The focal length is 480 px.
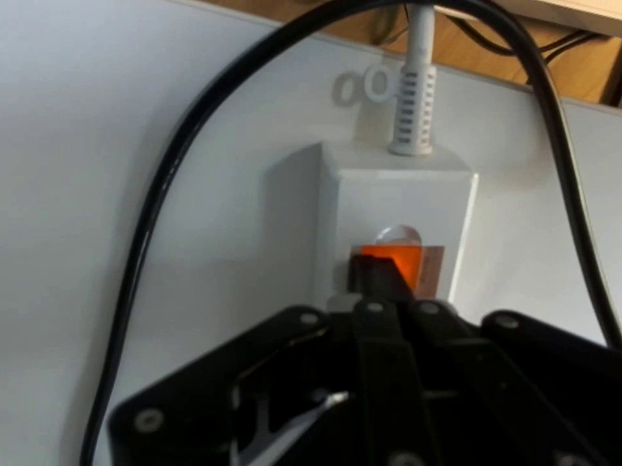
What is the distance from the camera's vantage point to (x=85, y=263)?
0.673 feet

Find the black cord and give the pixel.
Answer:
(133, 259)

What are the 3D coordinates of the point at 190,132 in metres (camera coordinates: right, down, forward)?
(-0.046, -0.039, 0.181)

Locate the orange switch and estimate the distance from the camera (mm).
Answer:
[406,259], 173 mm

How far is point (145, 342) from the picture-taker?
0.737ft

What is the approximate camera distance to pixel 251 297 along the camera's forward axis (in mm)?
217

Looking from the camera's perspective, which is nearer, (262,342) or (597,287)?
(262,342)

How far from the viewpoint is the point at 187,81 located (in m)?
0.176

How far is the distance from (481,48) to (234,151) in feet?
2.752

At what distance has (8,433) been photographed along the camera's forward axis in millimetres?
243

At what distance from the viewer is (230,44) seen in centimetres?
17.1

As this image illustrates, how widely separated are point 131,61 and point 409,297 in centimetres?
12.9

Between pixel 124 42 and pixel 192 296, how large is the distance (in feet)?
0.358

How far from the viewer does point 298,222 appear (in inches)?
7.99

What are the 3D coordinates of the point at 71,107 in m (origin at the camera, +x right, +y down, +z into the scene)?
(-0.091, -0.048, 0.177)

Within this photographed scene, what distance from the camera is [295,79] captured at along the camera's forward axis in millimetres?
178

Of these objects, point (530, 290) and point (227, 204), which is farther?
point (530, 290)

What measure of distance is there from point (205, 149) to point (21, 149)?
0.072 meters

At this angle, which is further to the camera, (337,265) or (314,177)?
(314,177)
